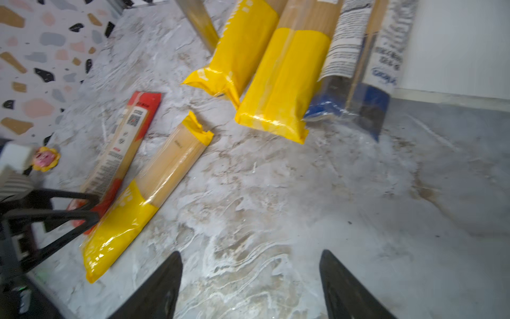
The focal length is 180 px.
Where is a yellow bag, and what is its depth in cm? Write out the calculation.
Position in the image: (146, 194)
Edge pixels: (127, 186), (157, 210)
Span in pixels = sqrt((157 - 127)^2 + (210 - 186)^2) = 38 px
Physical span ≈ 7.0 cm
Depth = focal length * physical span / span in pixels = 180 * 7.0 / 38 = 33.2 cm
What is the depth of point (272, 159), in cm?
28.1
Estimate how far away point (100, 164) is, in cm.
35.1
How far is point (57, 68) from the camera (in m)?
0.540
